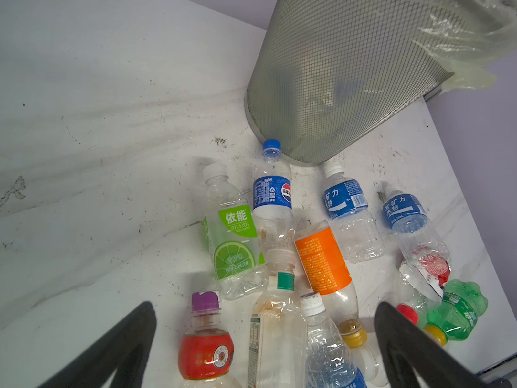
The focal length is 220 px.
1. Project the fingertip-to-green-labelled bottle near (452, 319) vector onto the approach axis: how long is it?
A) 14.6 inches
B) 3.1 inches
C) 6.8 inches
C) 6.8 inches
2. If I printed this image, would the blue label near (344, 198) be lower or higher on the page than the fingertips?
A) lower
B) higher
B) higher
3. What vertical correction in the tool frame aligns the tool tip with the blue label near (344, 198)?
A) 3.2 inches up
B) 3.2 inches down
B) 3.2 inches down
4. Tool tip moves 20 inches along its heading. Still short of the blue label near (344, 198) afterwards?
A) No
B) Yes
A) No
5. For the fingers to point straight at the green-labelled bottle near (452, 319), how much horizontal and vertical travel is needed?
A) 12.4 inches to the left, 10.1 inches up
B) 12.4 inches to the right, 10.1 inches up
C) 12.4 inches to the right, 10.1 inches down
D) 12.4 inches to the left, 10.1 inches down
C) 12.4 inches to the right, 10.1 inches down
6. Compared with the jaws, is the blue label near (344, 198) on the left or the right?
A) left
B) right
B) right
